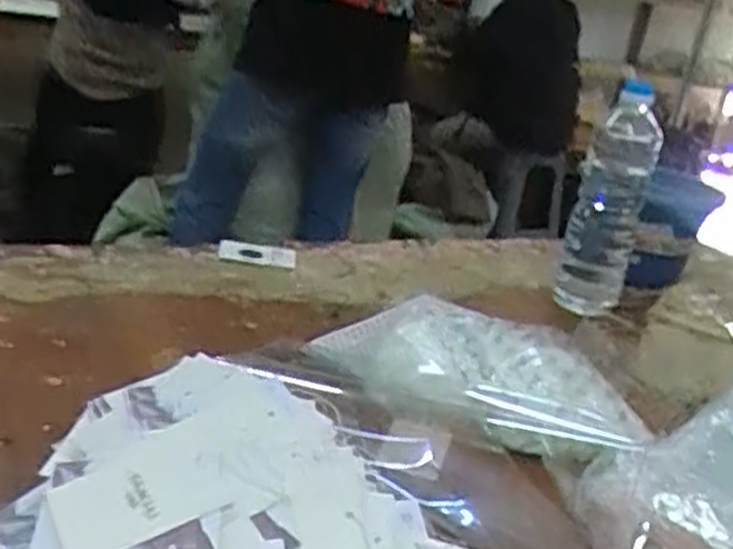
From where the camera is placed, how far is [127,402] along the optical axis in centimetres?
59.7

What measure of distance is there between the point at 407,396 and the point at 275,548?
11.95 inches

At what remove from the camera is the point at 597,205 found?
973 mm

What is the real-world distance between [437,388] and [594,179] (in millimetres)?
390

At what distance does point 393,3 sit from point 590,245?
1.253 meters

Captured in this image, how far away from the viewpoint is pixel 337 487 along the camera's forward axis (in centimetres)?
50.7

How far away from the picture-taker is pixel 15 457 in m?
0.575

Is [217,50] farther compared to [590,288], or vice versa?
[217,50]

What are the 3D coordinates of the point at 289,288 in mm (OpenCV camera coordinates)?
(-91, 17, 1035)

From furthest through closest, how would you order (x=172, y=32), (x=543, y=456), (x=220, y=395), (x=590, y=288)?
(x=172, y=32)
(x=590, y=288)
(x=543, y=456)
(x=220, y=395)

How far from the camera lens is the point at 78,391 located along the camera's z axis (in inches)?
27.05

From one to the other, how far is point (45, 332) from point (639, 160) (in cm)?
64.8

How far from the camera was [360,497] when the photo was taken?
50.0cm

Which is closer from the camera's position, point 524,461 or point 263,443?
point 263,443

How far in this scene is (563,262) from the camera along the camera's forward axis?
1.062 metres

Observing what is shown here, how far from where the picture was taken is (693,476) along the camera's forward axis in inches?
22.29

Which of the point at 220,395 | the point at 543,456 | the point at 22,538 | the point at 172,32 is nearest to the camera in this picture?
the point at 22,538

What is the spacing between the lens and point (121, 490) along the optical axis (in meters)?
0.476

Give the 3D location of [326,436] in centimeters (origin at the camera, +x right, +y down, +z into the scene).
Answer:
(-2.8, 11.2, 60.1)

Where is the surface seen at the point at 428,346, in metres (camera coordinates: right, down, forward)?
(0.057, 0.066, 0.801)

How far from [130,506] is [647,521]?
1.026 ft

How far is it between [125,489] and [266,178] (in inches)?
80.60

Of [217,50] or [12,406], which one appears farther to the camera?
[217,50]
